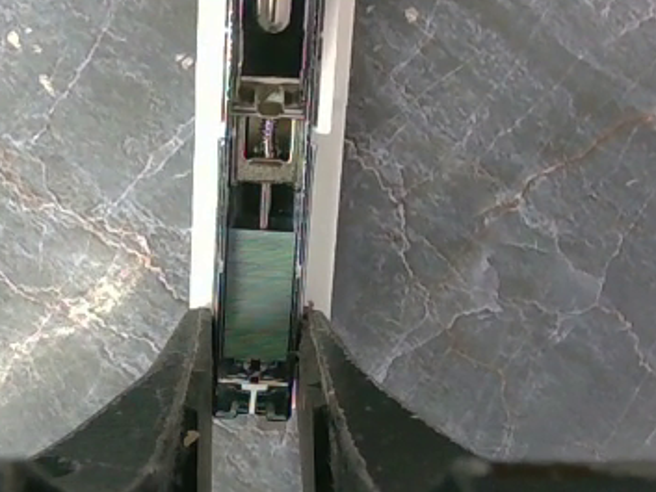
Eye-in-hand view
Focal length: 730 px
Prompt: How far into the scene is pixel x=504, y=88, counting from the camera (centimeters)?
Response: 15.7 cm

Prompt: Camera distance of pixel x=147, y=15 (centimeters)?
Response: 14.4 cm

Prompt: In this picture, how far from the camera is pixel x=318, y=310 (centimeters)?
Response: 14.2 cm

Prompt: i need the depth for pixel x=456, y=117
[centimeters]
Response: 15.7 cm

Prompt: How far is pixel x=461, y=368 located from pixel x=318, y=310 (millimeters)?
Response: 47 mm

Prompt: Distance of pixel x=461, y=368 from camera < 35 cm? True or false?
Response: True

